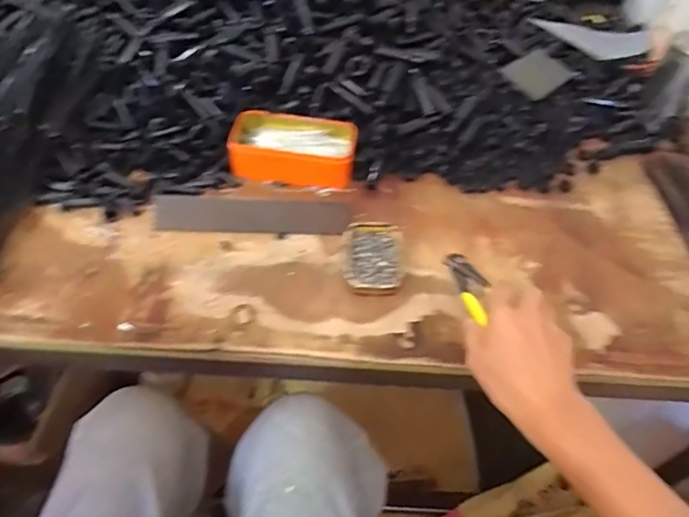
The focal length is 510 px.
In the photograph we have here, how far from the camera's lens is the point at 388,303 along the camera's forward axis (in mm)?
534

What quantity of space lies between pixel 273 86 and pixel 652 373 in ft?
1.776

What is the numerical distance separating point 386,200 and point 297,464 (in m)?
0.323

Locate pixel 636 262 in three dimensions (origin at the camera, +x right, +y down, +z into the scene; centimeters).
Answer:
(34.2, 0.5, 57.5)

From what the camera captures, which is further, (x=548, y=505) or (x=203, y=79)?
(x=548, y=505)

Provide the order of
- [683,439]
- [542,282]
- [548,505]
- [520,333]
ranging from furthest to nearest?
[548,505] → [683,439] → [542,282] → [520,333]

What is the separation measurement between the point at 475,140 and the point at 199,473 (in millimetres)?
525

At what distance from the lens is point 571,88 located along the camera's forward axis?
2.449 feet

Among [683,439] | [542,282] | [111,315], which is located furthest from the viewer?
[683,439]

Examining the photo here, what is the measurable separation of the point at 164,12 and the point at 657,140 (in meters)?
0.715

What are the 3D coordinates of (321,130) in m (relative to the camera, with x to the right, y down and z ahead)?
(-0.028, -0.164, 0.652)

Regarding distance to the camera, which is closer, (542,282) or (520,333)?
(520,333)

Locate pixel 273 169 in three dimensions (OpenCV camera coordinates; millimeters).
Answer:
(-87, -110, 633)

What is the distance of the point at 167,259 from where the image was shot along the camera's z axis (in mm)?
559

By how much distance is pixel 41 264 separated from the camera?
531 mm

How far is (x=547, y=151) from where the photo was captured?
2.198 feet

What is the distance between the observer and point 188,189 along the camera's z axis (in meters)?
0.603

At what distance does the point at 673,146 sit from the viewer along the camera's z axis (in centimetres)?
70.8

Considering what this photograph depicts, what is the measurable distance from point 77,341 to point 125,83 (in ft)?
1.167

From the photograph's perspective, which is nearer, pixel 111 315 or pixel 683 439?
pixel 111 315

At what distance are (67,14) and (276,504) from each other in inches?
27.03

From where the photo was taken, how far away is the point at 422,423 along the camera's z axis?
1.084 meters

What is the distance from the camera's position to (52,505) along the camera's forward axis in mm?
480
